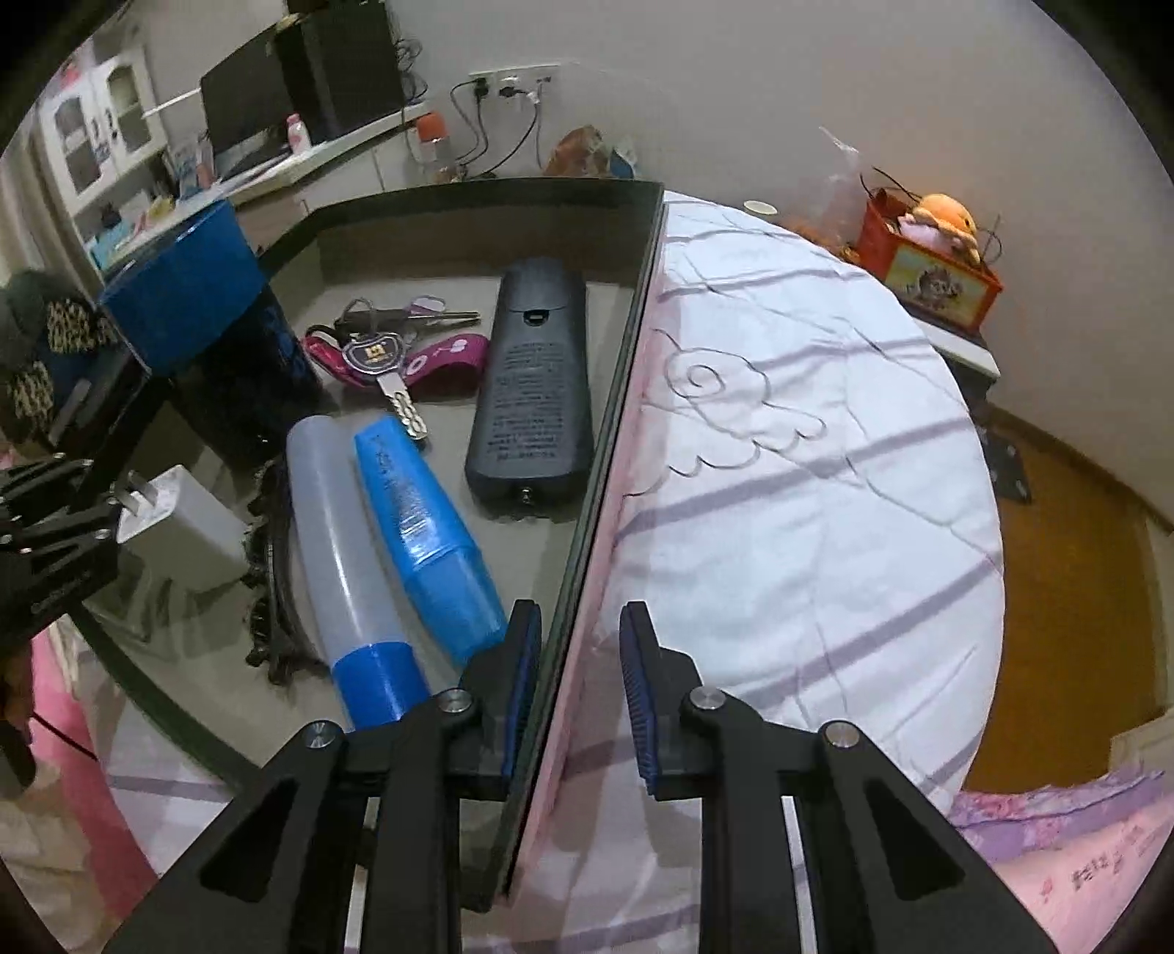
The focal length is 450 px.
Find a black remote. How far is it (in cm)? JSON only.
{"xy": [533, 390], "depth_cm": 15.3}
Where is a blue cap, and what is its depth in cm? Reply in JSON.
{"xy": [381, 686], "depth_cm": 9.5}
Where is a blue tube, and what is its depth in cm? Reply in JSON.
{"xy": [426, 529], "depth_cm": 12.1}
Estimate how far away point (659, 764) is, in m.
0.065
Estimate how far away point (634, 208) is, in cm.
20.1
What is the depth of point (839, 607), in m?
0.127
